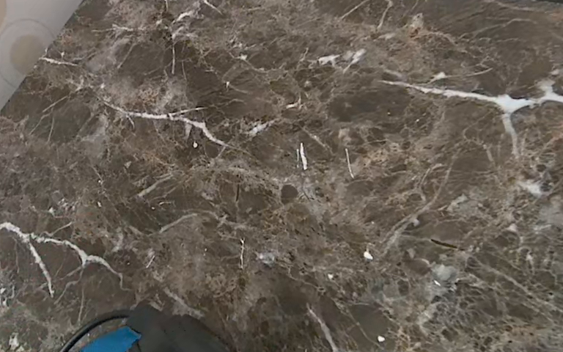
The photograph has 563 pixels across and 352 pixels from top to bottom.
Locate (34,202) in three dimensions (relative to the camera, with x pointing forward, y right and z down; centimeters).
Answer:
(54.3, -29.1, 2.9)

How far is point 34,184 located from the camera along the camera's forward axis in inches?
21.90

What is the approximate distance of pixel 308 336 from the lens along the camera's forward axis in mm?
365

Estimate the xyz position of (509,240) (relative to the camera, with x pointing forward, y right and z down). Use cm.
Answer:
(35.0, 14.7, 3.9)

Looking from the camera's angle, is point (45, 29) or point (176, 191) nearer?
point (176, 191)

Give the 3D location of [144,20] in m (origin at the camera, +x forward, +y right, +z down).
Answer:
(0.626, -0.183, -0.191)

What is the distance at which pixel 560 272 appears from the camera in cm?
33.2

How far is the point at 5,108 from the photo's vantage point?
659 mm

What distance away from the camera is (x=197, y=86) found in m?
0.529

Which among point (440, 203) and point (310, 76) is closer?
point (440, 203)

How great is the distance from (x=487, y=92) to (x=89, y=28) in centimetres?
52.2

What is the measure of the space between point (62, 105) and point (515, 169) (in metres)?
0.513

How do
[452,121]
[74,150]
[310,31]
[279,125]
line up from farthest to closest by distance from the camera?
[74,150], [310,31], [279,125], [452,121]

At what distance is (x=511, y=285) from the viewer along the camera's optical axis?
1.106 feet

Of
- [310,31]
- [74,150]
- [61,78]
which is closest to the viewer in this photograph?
[310,31]

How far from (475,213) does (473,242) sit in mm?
20

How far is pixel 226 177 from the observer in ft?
1.502

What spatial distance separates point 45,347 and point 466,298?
0.364 m

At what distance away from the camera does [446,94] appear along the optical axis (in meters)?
0.417

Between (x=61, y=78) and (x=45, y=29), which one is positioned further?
(x=45, y=29)

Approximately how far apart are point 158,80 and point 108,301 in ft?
0.800

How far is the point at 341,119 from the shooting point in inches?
17.40

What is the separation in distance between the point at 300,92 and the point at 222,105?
8.3 cm
